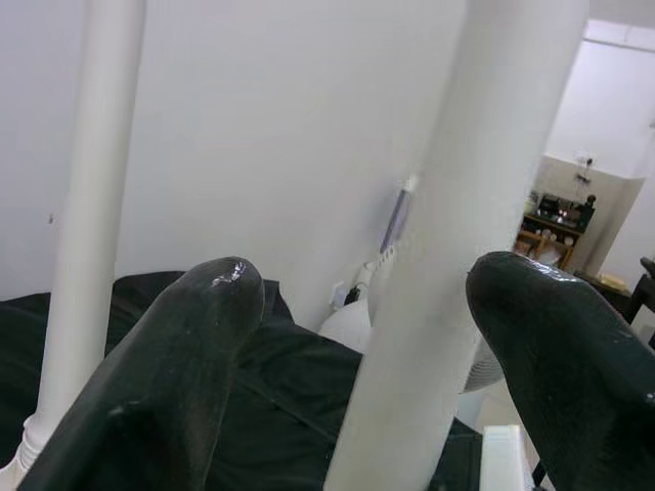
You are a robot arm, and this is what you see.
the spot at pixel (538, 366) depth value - 70 millimetres.
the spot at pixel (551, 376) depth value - 67 millimetres.
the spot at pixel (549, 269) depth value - 79 millimetres.
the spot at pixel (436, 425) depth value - 113 millimetres.
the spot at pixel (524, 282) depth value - 79 millimetres.
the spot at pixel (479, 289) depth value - 91 millimetres.
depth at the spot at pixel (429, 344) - 105 millimetres.
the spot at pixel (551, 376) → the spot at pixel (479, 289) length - 27 millimetres.
